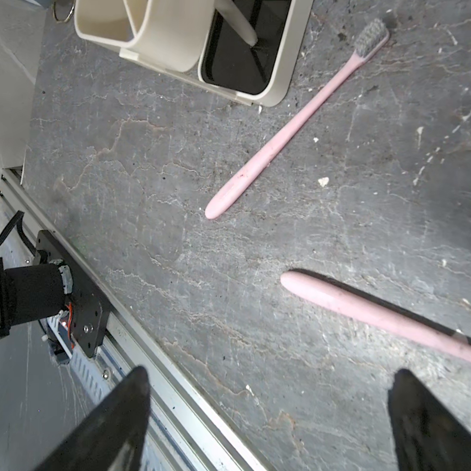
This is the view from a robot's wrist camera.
**Project the fingertip-to-toothbrush at (374, 35) vector onto the approach axis: how long is it (mm)? Digits only.**
143

**need to line the fingers up with the toothbrush at (374, 35), which way, left or right?**
right

**Tell me whether the hand should shift up or down, as the wrist camera sees it, to point at the toothbrush at (374, 35).**
up

